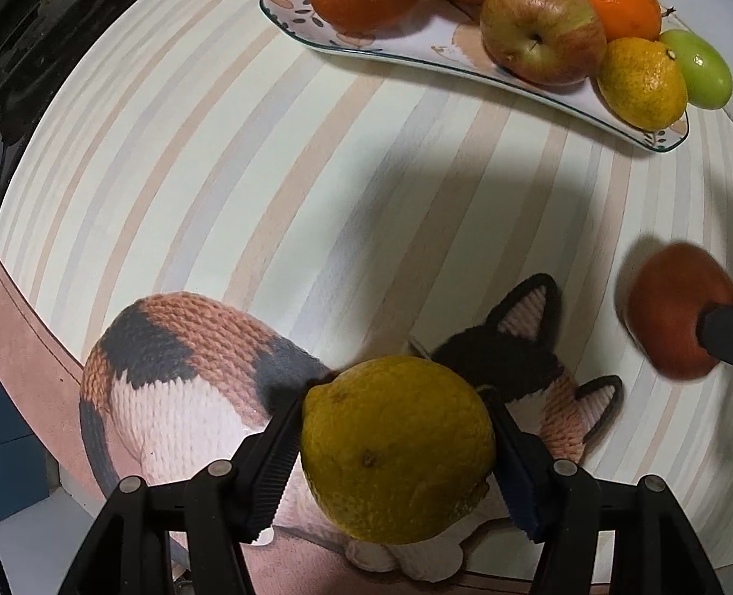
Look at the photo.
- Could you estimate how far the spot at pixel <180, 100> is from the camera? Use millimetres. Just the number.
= 146
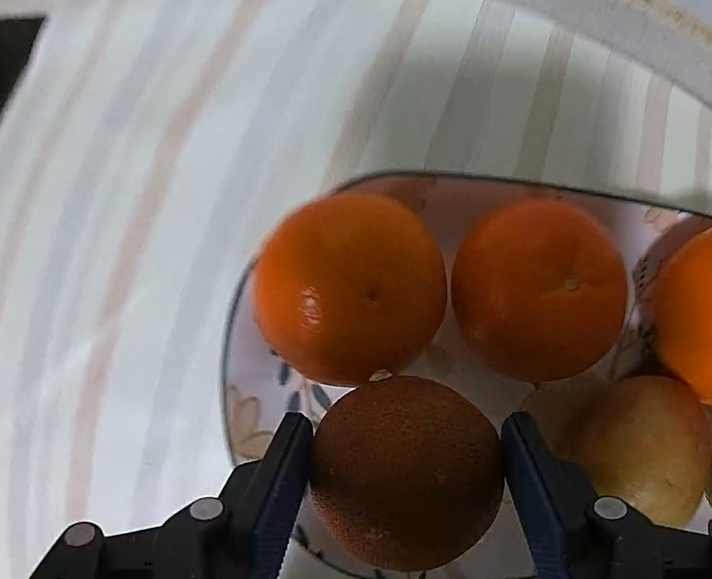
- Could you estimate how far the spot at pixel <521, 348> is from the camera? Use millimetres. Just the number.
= 134
